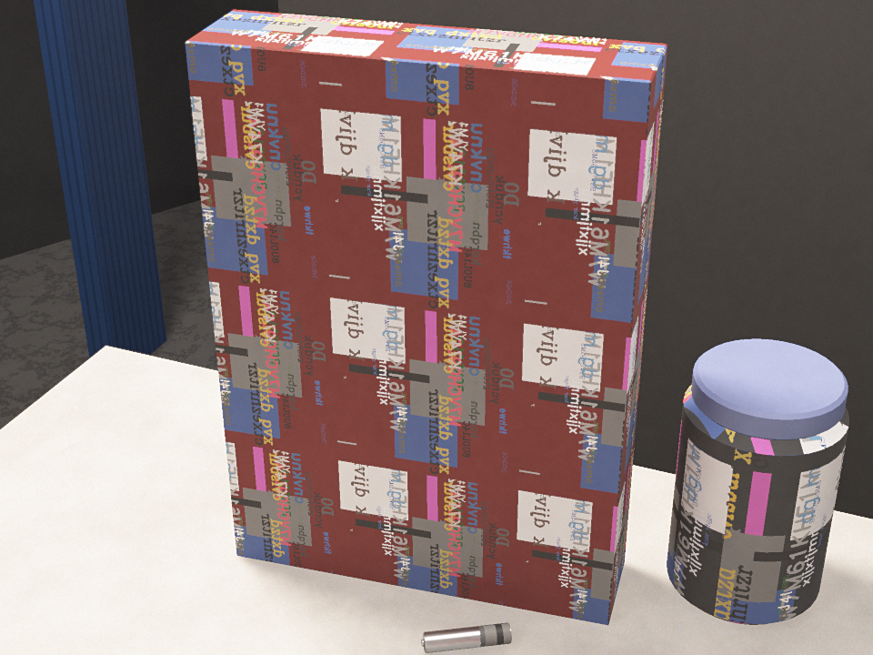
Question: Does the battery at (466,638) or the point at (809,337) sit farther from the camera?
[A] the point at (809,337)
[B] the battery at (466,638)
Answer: [A] the point at (809,337)

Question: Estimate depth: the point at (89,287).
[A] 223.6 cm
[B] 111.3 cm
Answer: [A] 223.6 cm

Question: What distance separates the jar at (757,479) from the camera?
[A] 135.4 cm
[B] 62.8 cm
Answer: [B] 62.8 cm

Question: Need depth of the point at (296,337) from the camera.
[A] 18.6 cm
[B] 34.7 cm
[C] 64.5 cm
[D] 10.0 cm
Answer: [C] 64.5 cm

